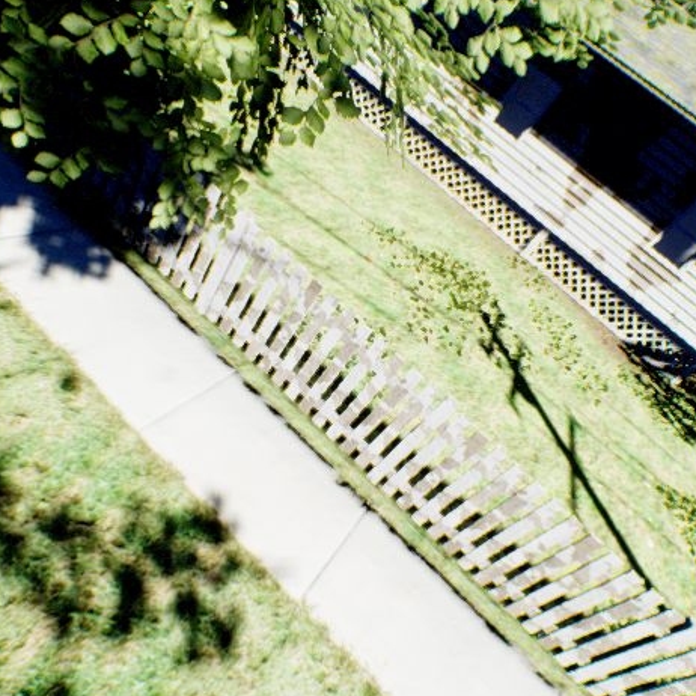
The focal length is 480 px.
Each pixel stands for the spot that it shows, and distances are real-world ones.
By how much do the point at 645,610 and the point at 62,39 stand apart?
503 centimetres

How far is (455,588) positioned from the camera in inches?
171

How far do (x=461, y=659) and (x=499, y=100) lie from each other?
12.3m

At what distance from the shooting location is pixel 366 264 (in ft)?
26.2

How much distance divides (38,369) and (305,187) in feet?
20.3

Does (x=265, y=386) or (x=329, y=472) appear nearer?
(x=329, y=472)

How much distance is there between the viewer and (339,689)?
3.27m

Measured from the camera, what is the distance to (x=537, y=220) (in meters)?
12.7

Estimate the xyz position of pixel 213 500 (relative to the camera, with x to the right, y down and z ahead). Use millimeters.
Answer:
(-1030, 1165, 3699)

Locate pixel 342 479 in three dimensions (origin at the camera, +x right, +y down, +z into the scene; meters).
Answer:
(-0.05, 1.22, 4.50)

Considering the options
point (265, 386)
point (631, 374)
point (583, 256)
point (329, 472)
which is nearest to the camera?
point (329, 472)

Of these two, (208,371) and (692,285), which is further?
(692,285)

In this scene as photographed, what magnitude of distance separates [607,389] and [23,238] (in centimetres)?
1009

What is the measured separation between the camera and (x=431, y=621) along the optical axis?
13.1 ft

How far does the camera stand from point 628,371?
11363 millimetres

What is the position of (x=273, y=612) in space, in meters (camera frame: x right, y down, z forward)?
(-0.52, 1.83, 3.38)

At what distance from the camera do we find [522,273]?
1220 cm

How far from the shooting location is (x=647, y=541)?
265 inches

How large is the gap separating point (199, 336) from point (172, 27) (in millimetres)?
3742

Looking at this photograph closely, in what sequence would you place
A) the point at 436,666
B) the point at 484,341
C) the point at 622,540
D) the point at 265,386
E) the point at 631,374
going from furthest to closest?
the point at 631,374
the point at 484,341
the point at 622,540
the point at 265,386
the point at 436,666

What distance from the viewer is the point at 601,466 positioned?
24.7ft

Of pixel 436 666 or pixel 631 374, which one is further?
pixel 631 374

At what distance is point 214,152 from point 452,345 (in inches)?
260
